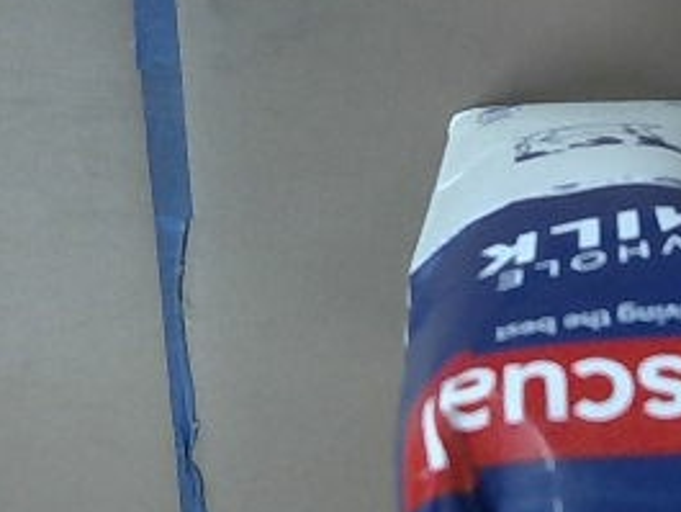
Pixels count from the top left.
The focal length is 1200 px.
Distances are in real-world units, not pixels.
**Checking: how far is the point at (x=150, y=279) from the point at (x=520, y=248)? No need to be exact.**
About 166 millimetres, straight-line.

**Let me know the depth of the point at (x=355, y=312). No need to be exact.**
It's 316 millimetres away.

**Camera-wise, the point at (x=417, y=14) or the point at (x=8, y=397), which is closer?**
Going with the point at (x=417, y=14).

**I want to know how far the point at (x=504, y=286) is from the camera. No need to be exact.**
Depth: 166 millimetres.

